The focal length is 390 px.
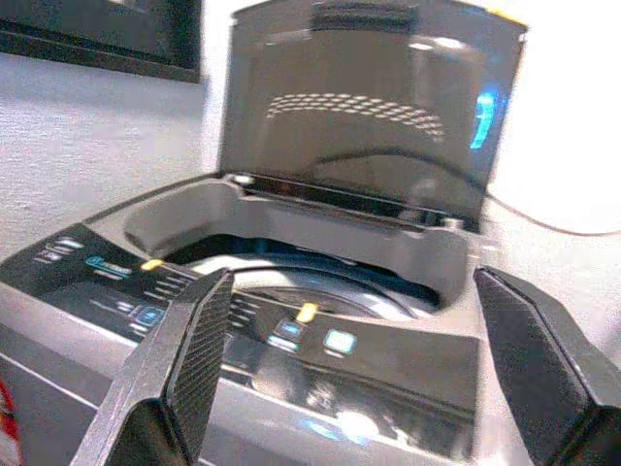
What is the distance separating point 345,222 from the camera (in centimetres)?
57.6

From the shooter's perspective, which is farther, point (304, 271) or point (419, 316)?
point (304, 271)

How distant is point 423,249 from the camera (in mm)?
530

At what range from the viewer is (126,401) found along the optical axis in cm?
6.6

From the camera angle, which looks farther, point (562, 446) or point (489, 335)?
point (489, 335)

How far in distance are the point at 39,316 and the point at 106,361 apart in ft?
0.269

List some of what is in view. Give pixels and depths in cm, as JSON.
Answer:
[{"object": "control panel", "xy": [243, 320], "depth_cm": 28.4}]

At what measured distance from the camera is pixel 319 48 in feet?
1.877

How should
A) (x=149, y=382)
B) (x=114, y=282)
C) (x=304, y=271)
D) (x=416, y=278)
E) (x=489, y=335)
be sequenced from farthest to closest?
(x=304, y=271), (x=416, y=278), (x=114, y=282), (x=489, y=335), (x=149, y=382)

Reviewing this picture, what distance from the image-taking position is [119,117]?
633 millimetres

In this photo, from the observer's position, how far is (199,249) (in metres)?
0.612

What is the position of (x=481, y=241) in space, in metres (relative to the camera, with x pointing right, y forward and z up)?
(0.215, 0.494, -0.014)

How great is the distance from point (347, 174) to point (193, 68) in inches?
15.22

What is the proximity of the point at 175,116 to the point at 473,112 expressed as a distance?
534 millimetres

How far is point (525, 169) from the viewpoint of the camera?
2.122 ft

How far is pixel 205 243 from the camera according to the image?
619mm

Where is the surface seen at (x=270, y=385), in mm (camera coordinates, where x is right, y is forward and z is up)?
(-25, 237, -95)

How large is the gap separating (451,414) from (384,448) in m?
0.048
